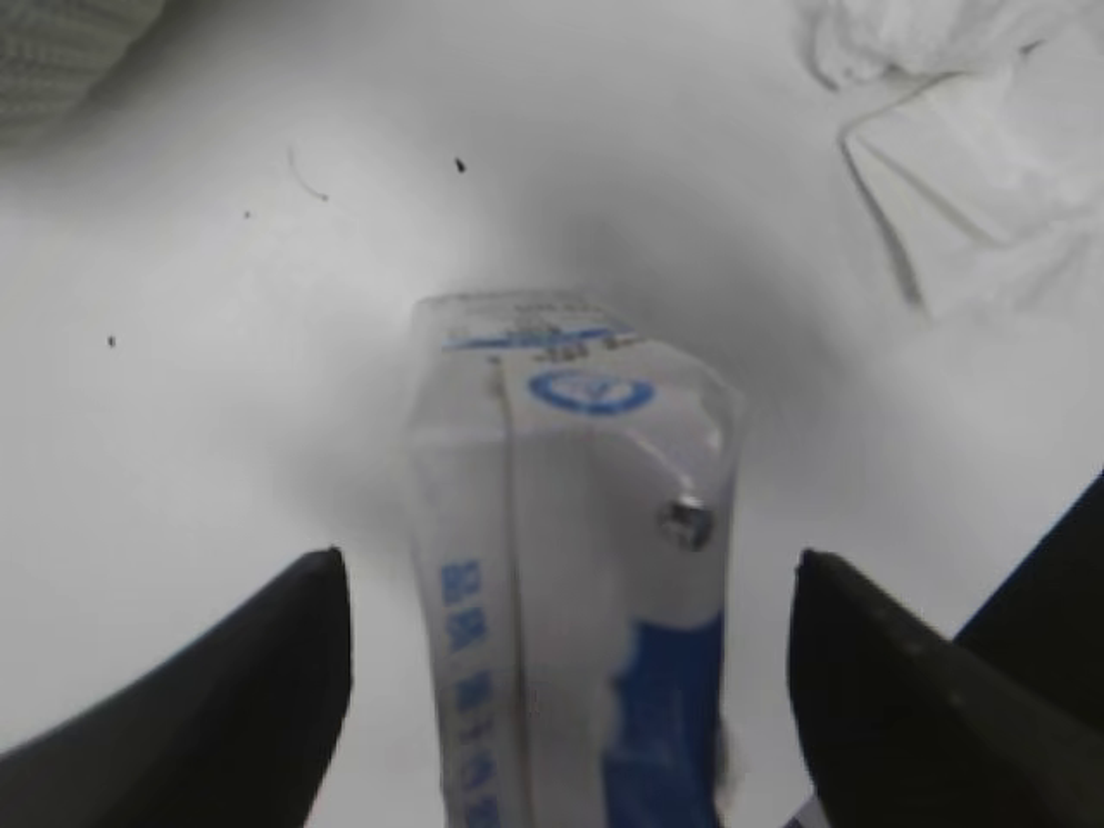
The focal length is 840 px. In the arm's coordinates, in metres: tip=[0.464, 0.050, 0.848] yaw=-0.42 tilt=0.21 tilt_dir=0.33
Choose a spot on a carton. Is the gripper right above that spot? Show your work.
Carton: pixel (580, 518)
Where the gripper would land: (572, 618)
Offset right in the picture ≈ -0.004 m
Offset up in the picture ≈ 0.027 m
Picture right, in the arm's axes = (cos(yaw), sin(yaw)) = (cos(-0.42), sin(-0.42)) = (0.913, -0.408)
Picture up, in the arm's axes = (-sin(yaw), cos(yaw)) = (0.408, 0.913)
Move = offset right × picture right + offset up × picture up = -0.004 × (0.913, -0.408) + 0.027 × (0.408, 0.913) = (0.007, 0.026) m
Target = tip + move = (0.464, 0.050) + (0.007, 0.026) = (0.471, 0.076) m
Distance to move = √(0.007² + 0.026²) = 0.027 m
Lined up (within 0.02 m)? 0.027 ≥ 0.02, so no
